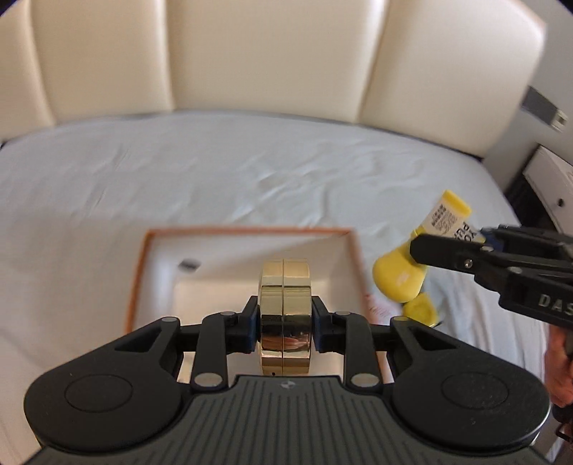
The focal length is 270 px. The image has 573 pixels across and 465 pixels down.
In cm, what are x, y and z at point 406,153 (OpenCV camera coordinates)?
(27.6, -20.2, 56.1)

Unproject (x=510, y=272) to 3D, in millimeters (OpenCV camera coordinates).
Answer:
(114, 17, 101)

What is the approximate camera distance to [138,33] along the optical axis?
390mm

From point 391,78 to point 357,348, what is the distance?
2.008 ft

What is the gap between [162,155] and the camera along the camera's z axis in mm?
479

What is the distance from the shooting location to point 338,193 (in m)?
0.454

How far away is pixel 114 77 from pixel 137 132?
0.176 m

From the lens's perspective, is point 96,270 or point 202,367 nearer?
point 202,367

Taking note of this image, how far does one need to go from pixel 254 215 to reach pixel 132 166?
286 millimetres

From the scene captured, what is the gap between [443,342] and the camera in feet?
0.242

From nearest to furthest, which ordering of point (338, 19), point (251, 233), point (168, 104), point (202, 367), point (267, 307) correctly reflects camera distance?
point (202, 367), point (267, 307), point (251, 233), point (338, 19), point (168, 104)

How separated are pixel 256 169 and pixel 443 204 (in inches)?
14.44

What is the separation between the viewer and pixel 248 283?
1.093ft

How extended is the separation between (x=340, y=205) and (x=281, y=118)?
0.292m

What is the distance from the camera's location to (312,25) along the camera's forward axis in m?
0.411

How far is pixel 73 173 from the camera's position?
17.26 inches

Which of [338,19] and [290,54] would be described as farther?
[290,54]

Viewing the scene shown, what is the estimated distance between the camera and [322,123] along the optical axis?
0.591 m

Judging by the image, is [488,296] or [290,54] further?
[290,54]

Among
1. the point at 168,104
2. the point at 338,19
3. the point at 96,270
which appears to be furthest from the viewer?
the point at 168,104

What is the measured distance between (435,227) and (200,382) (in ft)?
0.561

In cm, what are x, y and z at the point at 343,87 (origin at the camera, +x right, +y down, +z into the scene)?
(12.5, -34.4, 52.8)

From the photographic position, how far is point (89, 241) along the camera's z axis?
0.349 metres
